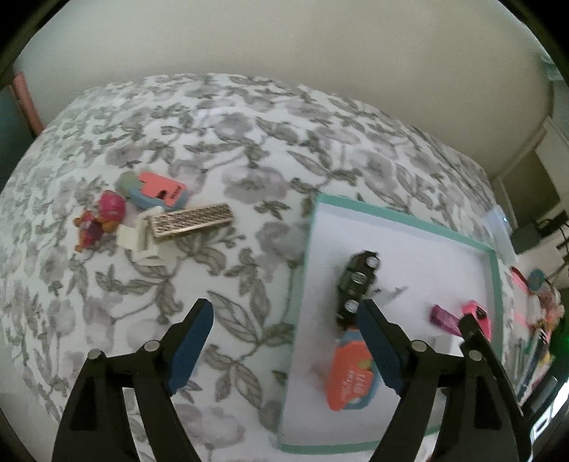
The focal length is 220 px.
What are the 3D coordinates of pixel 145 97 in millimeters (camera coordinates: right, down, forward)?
(-290, -309, 314)

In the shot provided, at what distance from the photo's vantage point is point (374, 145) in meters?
0.30

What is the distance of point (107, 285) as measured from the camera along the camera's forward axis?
0.17 m

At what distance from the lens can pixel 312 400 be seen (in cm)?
15.4

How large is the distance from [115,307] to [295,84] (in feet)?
1.55

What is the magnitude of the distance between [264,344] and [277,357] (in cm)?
1.7

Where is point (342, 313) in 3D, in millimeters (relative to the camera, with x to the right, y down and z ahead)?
(46, 54, 161)

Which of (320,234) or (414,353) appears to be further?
(320,234)

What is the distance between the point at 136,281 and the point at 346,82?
49.5cm

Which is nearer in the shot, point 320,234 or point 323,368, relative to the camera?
point 323,368

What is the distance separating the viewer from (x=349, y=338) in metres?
0.14

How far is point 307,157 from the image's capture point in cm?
26.2

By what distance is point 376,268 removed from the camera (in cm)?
17.7

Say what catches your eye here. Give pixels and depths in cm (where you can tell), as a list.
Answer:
- orange-and-blue pack (350, 380): 13.2 cm
- teal-rimmed white tray (302, 270)
- doll (101, 220): 17.7 cm
- patterned box (192, 222): 18.0 cm
- black toy car (356, 284): 17.1 cm

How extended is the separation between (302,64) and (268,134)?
238 mm

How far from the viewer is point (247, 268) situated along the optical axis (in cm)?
20.0

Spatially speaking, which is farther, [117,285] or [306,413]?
[117,285]

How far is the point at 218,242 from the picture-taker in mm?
207
